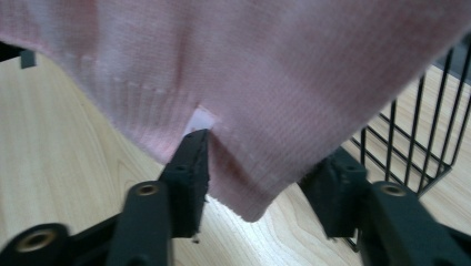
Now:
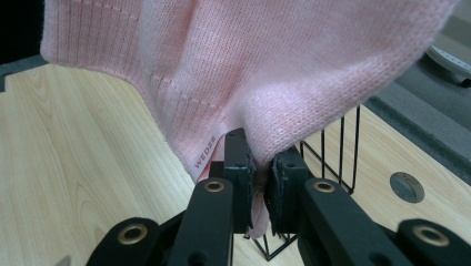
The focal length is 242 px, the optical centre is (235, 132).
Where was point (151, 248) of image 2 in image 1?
on the gripper
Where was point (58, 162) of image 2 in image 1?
[95, 137]
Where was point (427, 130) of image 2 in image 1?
out of view
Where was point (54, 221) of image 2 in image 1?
[96, 202]
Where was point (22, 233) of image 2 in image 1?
[62, 215]
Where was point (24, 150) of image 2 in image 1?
[59, 125]
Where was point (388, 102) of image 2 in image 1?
hidden
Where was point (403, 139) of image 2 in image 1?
out of view
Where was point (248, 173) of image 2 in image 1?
on the gripper
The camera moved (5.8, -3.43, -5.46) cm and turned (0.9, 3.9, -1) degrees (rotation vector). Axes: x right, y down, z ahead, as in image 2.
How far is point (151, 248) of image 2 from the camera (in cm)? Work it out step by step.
In image 1: it moves with the camera, so can't triangulate
Depth by eye ≈ 5.2 cm
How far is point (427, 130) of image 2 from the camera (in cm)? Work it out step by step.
In image 1: out of view, so can't triangulate
Depth by eye ≈ 121.0 cm
